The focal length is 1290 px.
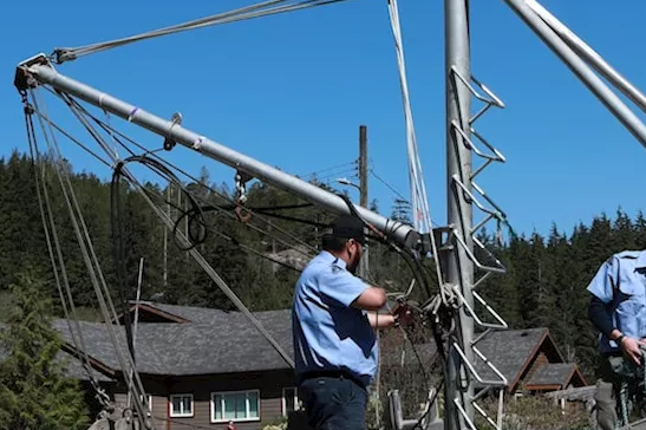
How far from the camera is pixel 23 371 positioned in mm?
39241

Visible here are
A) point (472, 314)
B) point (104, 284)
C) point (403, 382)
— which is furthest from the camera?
point (403, 382)

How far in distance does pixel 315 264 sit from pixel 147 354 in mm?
39298

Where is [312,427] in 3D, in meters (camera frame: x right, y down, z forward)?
(-0.05, 1.08, 6.52)

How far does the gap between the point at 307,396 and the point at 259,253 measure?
1.37m

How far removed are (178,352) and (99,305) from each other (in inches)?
1481

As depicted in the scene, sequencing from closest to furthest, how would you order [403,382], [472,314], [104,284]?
[472,314] → [104,284] → [403,382]

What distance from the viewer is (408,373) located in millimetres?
24378

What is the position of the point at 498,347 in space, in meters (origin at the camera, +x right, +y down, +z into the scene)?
(6.00, 4.52, 43.66)

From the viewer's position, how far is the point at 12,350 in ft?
129

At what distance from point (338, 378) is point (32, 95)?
11.7 ft

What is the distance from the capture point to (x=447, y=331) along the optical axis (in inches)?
237

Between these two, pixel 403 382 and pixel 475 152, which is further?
pixel 403 382

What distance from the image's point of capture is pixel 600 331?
259 inches

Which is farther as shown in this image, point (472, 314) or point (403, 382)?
point (403, 382)

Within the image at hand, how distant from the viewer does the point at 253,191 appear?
28.2 feet

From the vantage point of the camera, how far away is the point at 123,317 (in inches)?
328

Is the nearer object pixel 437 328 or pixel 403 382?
pixel 437 328

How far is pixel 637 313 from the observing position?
253 inches

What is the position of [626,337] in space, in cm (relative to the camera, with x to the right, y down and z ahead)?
(151, 61, 635)

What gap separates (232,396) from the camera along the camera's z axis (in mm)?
44397

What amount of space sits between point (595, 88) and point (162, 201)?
11.8 feet

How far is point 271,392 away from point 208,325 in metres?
5.21
